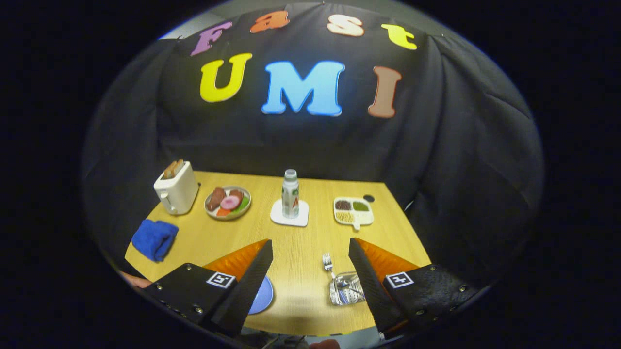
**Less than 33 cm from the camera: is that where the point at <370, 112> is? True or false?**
False

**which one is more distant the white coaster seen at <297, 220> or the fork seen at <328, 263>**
Between the white coaster seen at <297, 220> and the fork seen at <328, 263>, the greater distance from the camera belongs to the white coaster.

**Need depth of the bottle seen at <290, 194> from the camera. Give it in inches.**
The camera sees the bottle seen at <290, 194> at a depth of 19.0 in.

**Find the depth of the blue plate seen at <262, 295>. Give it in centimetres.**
From the viewpoint of this photo, the blue plate seen at <262, 295> is 26.2 cm away.

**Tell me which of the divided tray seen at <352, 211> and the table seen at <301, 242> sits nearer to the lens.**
Between the table seen at <301, 242> and the divided tray seen at <352, 211>, the nearer to the camera turns out to be the table.

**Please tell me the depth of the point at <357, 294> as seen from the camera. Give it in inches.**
Along the camera's viewing axis, the point at <357, 294> is 11.0 in out.

